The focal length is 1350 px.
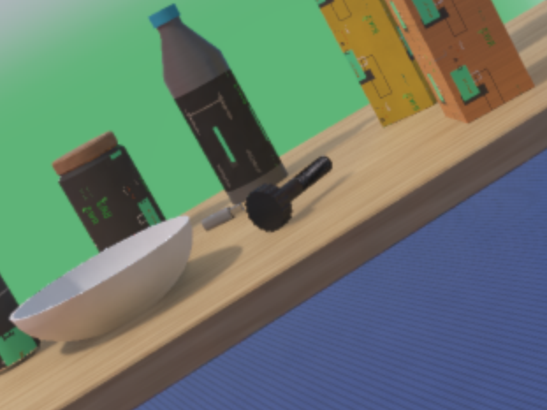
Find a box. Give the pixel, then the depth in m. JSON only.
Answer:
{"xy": [447, 16], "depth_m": 1.103}

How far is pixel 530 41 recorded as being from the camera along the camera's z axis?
1.373 metres

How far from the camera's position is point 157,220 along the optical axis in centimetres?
135.7

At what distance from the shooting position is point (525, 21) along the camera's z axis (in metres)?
1.535

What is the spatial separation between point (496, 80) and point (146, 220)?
407 millimetres

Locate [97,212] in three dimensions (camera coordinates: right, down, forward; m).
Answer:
(-0.172, 0.007, 1.339)

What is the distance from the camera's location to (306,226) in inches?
41.94

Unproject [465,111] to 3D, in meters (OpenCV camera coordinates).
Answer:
(0.159, -0.077, 1.114)

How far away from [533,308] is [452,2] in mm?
1826

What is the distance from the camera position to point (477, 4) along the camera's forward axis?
110.3cm

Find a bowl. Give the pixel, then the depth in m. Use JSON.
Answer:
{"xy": [113, 292], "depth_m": 1.032}

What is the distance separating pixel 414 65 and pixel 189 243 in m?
0.336

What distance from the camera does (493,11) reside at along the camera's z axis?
3.626ft

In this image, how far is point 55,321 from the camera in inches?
41.01

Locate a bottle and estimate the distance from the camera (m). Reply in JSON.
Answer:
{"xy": [215, 108], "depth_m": 1.333}

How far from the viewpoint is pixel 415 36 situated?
44.57 inches
